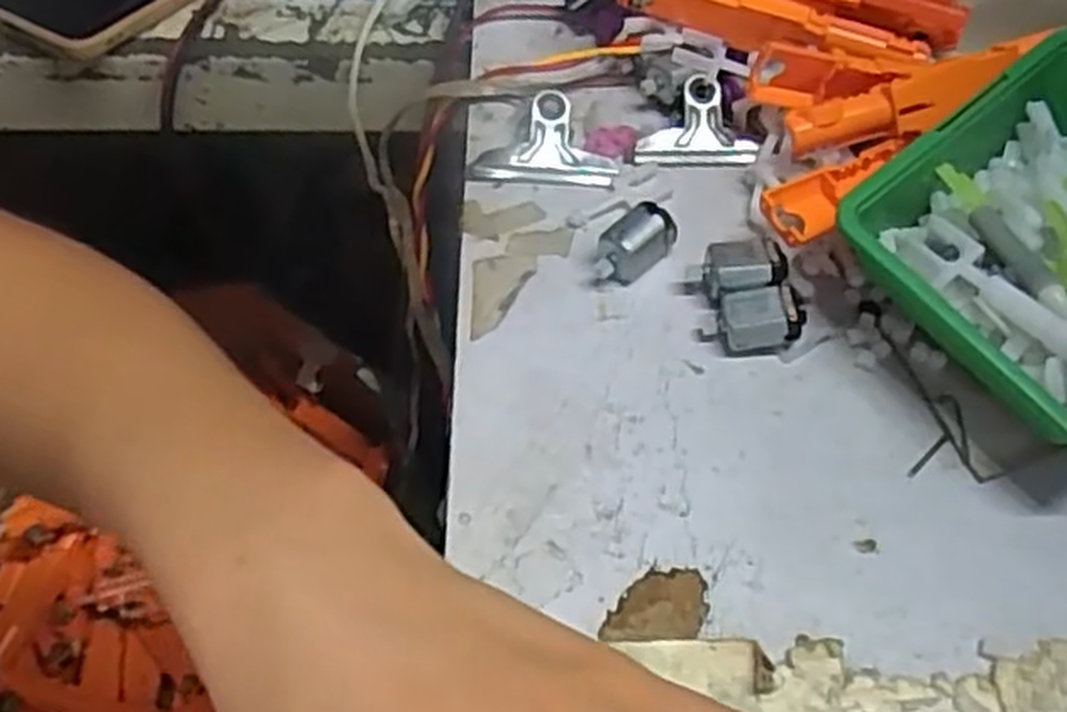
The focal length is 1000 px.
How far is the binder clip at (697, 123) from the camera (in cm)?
39.2
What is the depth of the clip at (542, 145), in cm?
38.2
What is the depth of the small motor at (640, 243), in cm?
35.2
